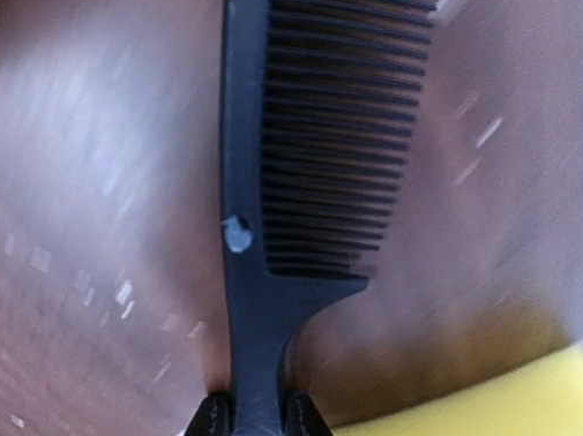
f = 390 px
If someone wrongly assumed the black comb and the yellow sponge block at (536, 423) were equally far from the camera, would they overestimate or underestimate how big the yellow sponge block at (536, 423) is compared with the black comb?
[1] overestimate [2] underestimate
[2] underestimate
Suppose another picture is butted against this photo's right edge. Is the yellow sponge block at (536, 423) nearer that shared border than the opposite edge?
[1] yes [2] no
[1] yes
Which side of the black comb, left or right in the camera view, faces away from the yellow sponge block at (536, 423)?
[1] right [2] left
[2] left
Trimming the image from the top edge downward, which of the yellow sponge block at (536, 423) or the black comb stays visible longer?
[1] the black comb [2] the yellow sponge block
[2] the yellow sponge block
